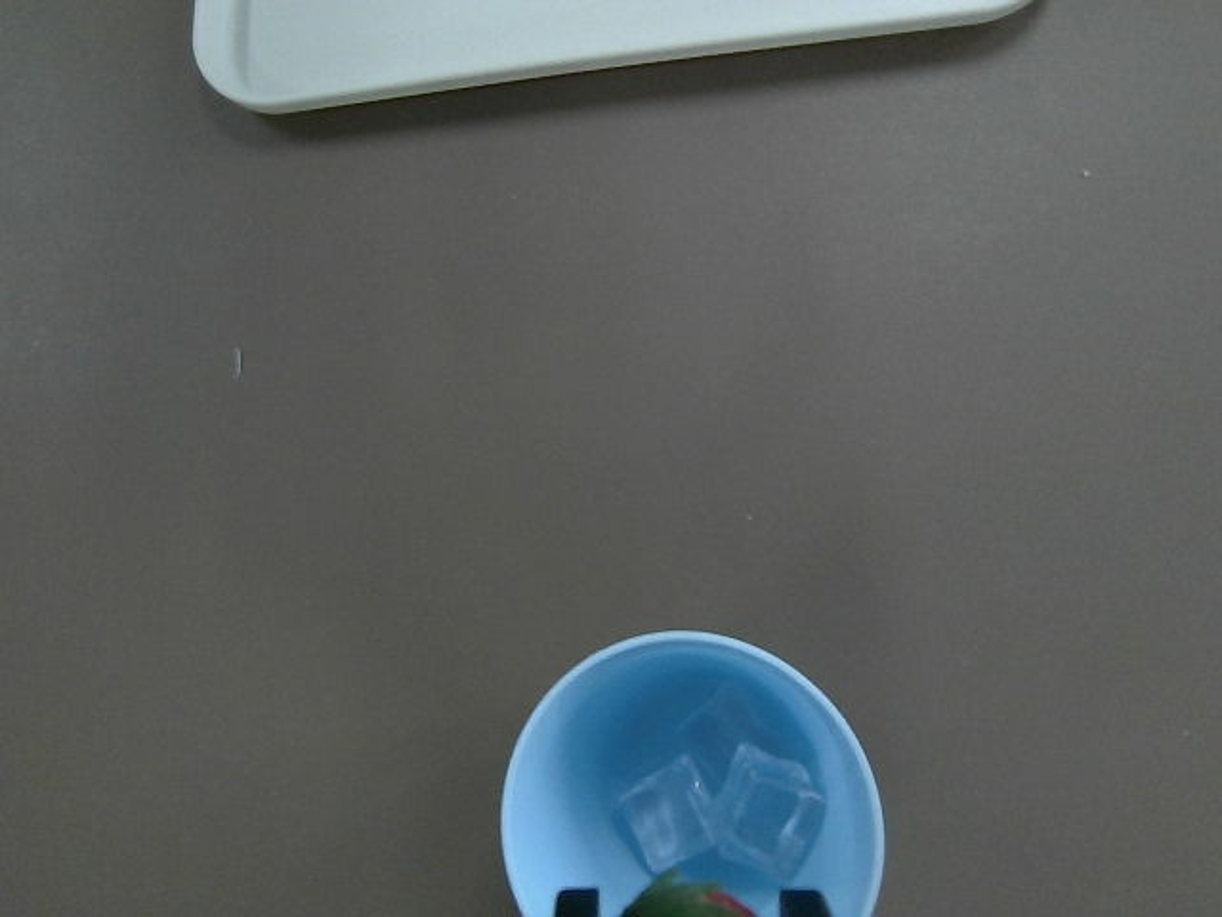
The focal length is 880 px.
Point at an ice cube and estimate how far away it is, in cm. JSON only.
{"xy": [722, 725], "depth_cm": 24.6}
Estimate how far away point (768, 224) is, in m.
0.290
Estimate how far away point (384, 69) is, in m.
0.320
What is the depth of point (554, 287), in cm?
29.6
